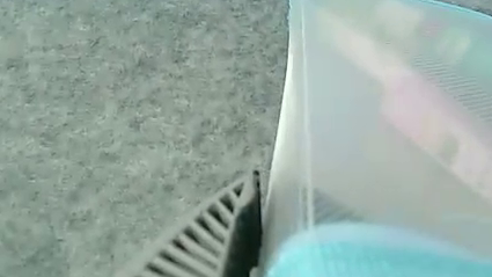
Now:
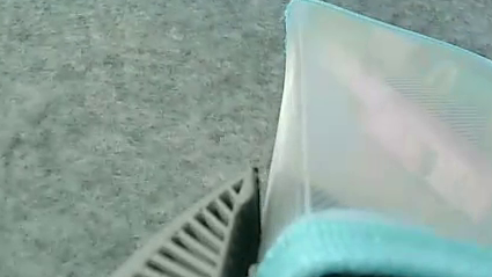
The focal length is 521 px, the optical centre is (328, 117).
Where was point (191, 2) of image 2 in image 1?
out of view
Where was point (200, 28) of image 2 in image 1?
[107, 15]
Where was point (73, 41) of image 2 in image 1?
out of view
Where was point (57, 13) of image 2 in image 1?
out of view
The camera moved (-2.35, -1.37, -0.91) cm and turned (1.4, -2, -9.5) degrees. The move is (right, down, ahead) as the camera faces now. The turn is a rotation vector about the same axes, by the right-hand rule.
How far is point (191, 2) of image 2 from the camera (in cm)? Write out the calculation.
Same point in image 1: out of view, so can't triangulate
Depth ≈ 27.5 cm
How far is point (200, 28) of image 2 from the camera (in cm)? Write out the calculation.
Same point in image 1: (107, 15)
Lens distortion: small
Corrected for the turn = (107, 15) rotated by (-1.4, 2, 9.5) degrees = (147, -3)
Disparity in x = 147 - 200 = -53 px
Pixels from centre = 147 - 328 = -181 px
Depth = (focal length × move right - pixels from centre × move ahead) / disparity = (521 × (-2.35) - (-181) × (-0.91)) / (-53) = (-1224.35 - 164.71) / (-53) = -1389.06 / (-53) = 26.2 cm
